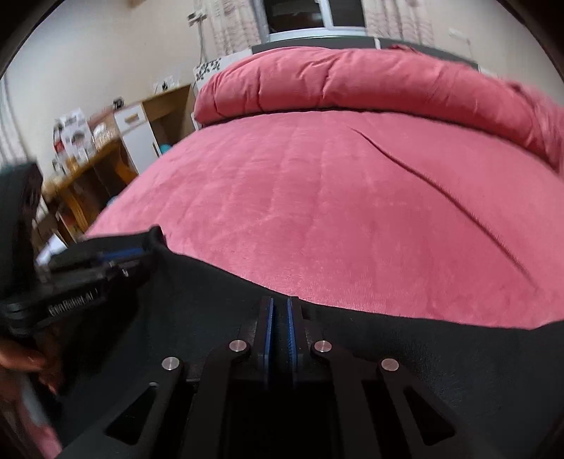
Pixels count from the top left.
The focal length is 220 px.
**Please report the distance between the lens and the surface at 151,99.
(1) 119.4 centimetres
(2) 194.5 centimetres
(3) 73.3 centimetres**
(1) 119.4 centimetres

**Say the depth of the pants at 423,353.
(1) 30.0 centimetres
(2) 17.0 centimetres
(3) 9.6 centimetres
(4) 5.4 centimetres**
(3) 9.6 centimetres

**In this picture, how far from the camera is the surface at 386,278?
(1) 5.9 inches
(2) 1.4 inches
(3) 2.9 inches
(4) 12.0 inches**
(1) 5.9 inches

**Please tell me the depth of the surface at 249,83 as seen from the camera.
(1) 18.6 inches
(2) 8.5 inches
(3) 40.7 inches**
(1) 18.6 inches

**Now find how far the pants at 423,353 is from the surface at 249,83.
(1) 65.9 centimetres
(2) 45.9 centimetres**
(1) 65.9 centimetres

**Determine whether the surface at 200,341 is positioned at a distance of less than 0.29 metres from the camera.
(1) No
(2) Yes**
(2) Yes

